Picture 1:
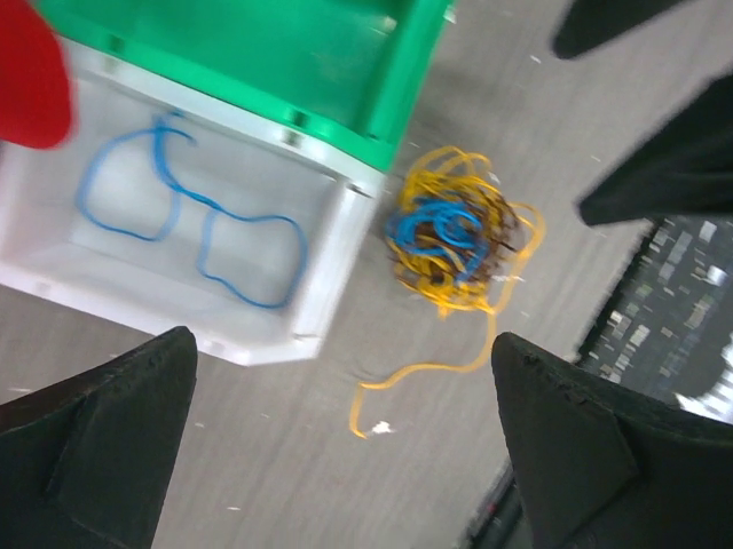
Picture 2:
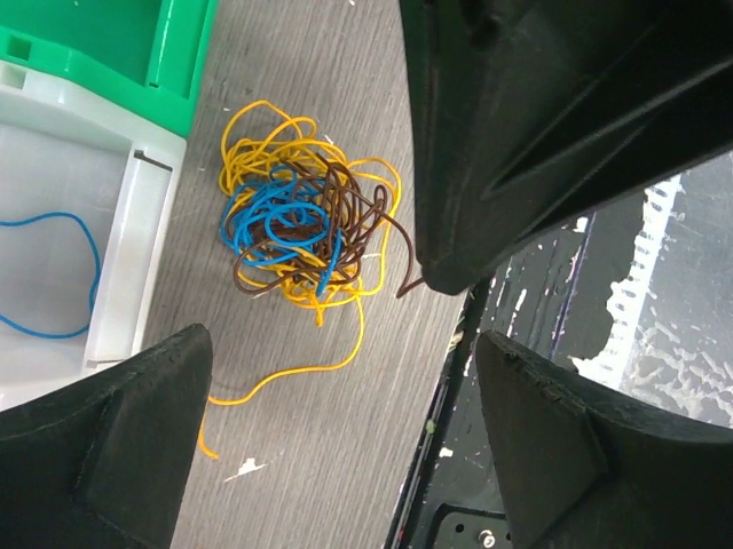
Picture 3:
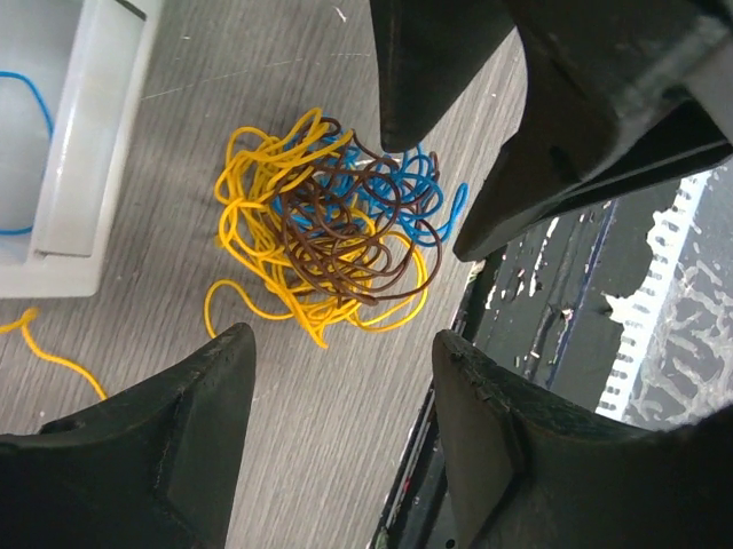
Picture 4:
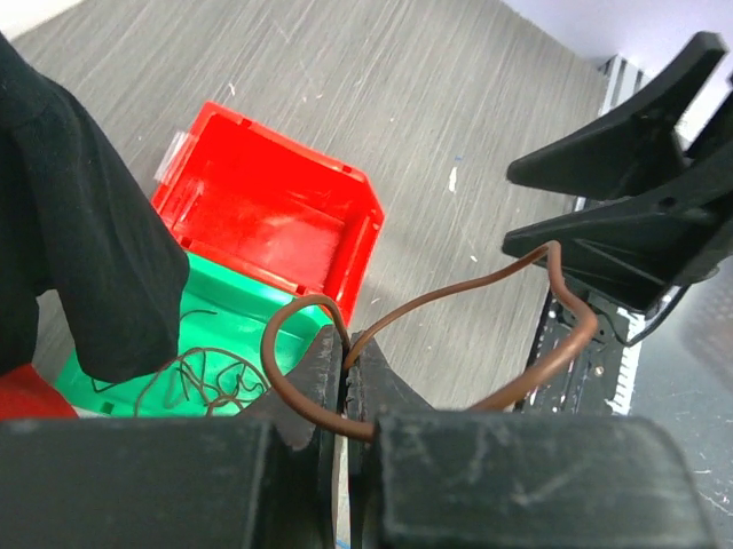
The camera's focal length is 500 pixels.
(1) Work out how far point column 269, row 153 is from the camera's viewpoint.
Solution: 0.410 m
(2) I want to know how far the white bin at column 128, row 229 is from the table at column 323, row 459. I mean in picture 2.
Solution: 0.172 m
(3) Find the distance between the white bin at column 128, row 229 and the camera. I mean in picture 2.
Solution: 0.210 m
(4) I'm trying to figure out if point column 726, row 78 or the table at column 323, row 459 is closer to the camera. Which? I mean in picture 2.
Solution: Point column 726, row 78
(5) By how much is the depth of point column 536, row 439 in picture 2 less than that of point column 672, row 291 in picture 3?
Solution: 0.223 m
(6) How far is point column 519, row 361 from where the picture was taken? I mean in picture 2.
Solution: 0.112 m
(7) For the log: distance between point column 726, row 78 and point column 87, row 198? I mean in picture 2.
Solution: 0.251 m
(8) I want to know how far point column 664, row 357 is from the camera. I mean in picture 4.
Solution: 0.589 m
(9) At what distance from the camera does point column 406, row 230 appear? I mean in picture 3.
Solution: 0.235 m
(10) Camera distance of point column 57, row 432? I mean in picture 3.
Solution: 0.068 m
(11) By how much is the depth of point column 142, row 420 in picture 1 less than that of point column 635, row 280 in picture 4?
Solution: 0.152 m
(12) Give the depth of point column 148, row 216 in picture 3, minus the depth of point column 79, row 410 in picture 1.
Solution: 0.131 m
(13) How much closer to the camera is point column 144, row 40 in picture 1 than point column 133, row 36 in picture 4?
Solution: 0.168 m
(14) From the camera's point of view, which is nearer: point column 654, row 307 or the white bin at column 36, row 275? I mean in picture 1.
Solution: The white bin at column 36, row 275
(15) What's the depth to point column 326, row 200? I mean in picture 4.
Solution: 0.454 m
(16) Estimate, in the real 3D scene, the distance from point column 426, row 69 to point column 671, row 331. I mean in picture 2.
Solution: 0.366 m
